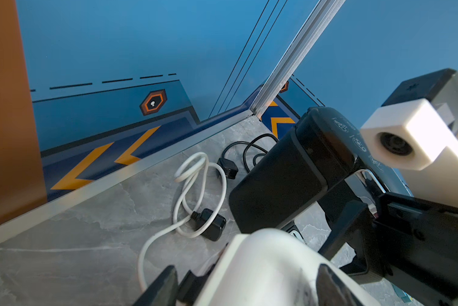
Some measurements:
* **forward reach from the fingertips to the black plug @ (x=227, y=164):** 0.309 meters.
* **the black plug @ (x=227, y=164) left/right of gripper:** Left.
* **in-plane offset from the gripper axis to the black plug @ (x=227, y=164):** Left 0.043 meters; down 0.108 meters.
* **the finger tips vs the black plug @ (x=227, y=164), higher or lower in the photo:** Lower.
